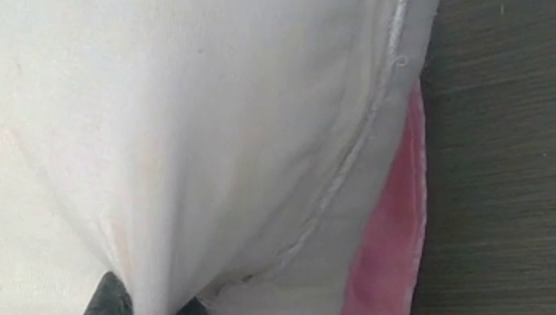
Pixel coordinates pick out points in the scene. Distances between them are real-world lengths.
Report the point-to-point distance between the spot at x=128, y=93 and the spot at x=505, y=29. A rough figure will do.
30 cm
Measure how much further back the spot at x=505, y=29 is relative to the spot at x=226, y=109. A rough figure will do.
25 cm
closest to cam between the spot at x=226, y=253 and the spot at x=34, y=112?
the spot at x=226, y=253
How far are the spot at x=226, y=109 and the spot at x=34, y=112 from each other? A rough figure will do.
5 cm
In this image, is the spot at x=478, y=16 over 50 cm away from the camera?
nope
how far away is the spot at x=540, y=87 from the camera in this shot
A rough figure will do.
37 cm
